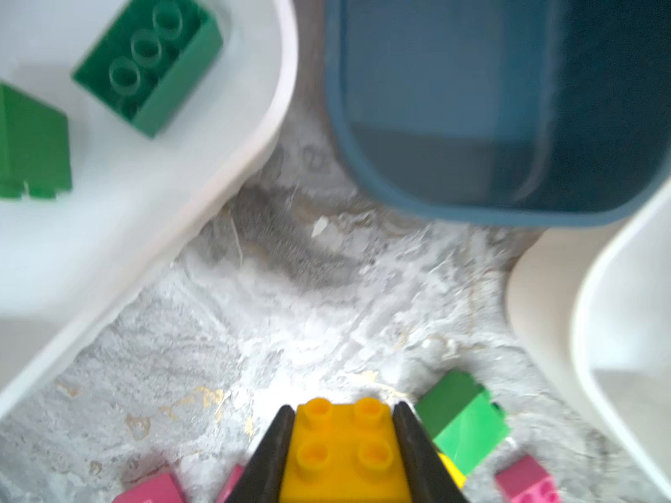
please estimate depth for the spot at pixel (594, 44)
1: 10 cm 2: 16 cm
2: 16 cm
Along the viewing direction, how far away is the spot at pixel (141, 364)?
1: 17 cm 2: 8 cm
1: 17 cm
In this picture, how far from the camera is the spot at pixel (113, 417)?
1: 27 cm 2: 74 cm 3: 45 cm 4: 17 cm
4: 17 cm
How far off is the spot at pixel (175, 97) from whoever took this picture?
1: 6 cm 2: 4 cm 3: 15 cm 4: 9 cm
3: 15 cm
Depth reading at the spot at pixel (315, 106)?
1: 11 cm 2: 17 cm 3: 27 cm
2: 17 cm
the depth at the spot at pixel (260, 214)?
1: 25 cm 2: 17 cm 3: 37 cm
2: 17 cm
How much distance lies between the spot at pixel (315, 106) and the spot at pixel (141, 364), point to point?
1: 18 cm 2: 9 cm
1: 18 cm
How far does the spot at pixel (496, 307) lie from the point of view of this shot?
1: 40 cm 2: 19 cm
2: 19 cm
